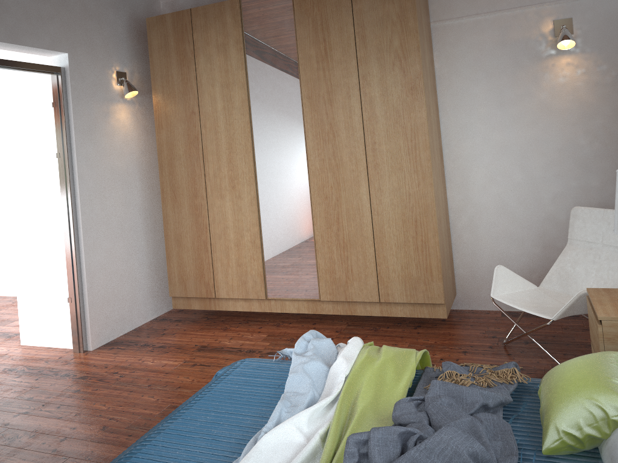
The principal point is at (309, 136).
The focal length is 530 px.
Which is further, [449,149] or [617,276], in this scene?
[449,149]

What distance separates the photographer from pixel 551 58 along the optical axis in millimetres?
3748

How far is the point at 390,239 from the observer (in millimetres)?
3591

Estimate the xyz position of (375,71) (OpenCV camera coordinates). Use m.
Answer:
(0.46, -0.44, 3.62)

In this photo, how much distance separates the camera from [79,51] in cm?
399

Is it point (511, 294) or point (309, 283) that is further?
point (309, 283)

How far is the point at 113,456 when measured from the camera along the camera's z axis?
2.42m

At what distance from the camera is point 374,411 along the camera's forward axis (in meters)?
1.88

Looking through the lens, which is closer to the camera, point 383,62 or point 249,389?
point 249,389

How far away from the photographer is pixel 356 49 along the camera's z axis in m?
3.66

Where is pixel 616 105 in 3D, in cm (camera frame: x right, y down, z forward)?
(210, -21, 360)

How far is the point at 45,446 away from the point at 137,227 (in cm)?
200

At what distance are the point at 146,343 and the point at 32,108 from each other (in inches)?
77.9

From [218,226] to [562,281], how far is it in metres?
2.44

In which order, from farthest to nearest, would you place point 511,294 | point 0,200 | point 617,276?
1. point 0,200
2. point 511,294
3. point 617,276

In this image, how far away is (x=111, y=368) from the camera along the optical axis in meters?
3.48

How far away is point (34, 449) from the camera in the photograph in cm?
254

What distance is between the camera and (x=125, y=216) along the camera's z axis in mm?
4278

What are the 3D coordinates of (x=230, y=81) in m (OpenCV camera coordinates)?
(-0.60, -0.42, 4.04)

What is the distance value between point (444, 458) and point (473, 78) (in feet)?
9.82

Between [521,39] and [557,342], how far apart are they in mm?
2055

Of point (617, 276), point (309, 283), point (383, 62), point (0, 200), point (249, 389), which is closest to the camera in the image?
point (249, 389)

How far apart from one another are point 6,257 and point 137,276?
2.42m
